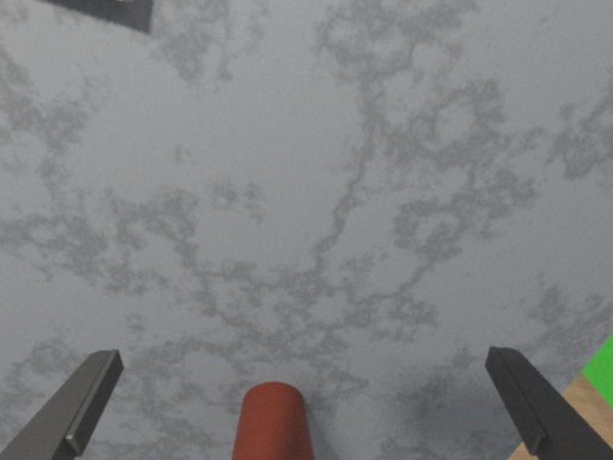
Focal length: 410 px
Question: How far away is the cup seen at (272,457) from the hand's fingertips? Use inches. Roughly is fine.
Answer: 7 in

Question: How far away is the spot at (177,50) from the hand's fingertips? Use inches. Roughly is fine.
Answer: 7 in

